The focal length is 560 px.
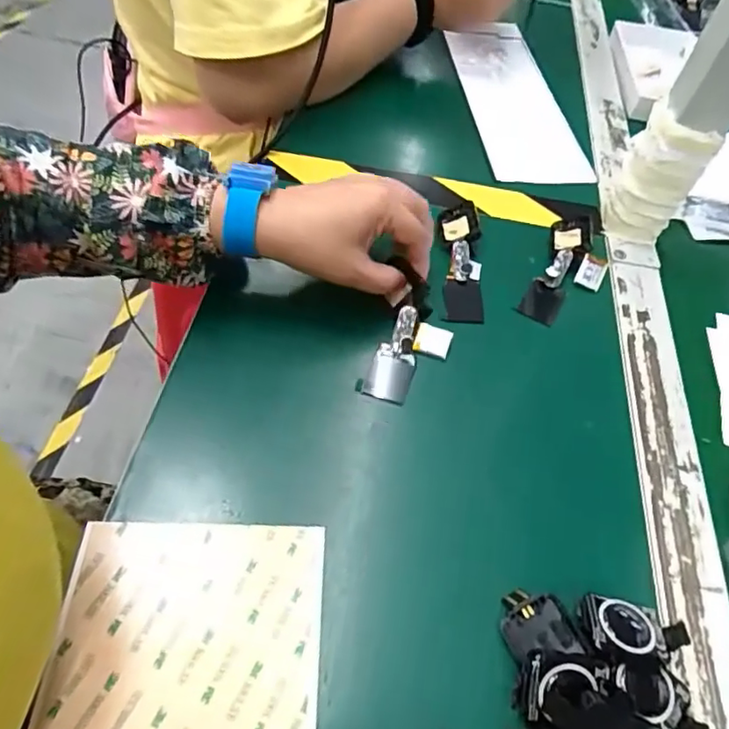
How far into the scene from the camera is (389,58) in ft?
1.925

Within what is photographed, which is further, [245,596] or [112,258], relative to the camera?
[112,258]

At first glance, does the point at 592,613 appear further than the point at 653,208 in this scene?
No

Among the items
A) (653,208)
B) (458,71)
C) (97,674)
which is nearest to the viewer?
(97,674)

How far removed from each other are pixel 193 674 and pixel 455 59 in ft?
2.056

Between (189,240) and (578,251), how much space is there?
285 mm

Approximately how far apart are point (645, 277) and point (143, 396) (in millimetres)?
1066

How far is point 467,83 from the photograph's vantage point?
61.5 cm

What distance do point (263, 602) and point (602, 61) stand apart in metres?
0.682

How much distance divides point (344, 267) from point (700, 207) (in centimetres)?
34.2

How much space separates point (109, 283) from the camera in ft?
3.972

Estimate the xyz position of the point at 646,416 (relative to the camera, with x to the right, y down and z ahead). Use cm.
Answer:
(18.9, 3.5, 37.2)

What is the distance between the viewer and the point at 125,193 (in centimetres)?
33.4

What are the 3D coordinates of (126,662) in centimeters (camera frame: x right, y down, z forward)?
(-11.2, 14.0, 27.0)

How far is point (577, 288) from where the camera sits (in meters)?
0.430

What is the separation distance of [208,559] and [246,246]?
7.34 inches

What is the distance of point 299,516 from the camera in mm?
317

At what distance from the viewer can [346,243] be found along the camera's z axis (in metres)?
0.352

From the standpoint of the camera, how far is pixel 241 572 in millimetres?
295

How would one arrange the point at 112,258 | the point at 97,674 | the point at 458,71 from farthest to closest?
the point at 458,71
the point at 112,258
the point at 97,674

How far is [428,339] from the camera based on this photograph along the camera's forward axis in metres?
0.384

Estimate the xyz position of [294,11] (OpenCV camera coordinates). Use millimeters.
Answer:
(-57, -288, 455)

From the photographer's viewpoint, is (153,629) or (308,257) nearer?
(153,629)
